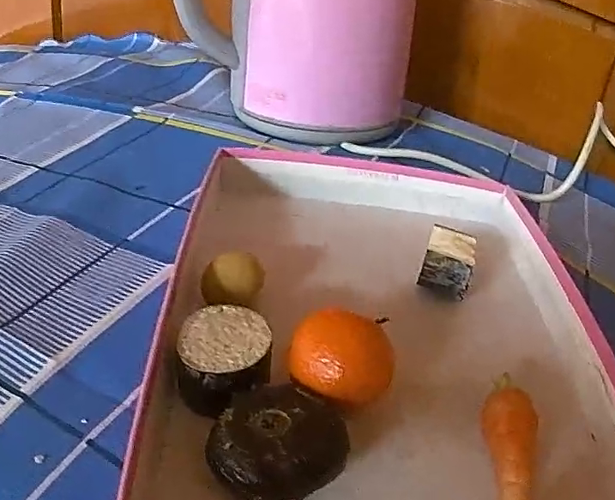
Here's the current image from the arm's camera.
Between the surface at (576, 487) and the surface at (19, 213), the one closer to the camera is the surface at (576, 487).
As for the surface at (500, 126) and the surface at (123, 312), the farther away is the surface at (500, 126).
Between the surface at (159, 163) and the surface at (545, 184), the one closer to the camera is the surface at (159, 163).
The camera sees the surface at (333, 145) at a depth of 409 millimetres.
